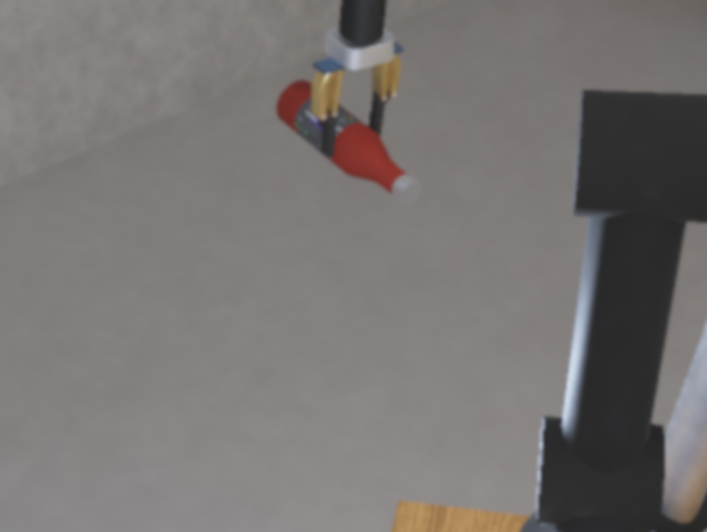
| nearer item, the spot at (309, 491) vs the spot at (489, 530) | the spot at (489, 530) |
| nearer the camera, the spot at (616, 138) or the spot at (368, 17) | the spot at (616, 138) |
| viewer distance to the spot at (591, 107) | 0.6 m |
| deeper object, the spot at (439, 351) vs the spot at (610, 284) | the spot at (439, 351) |
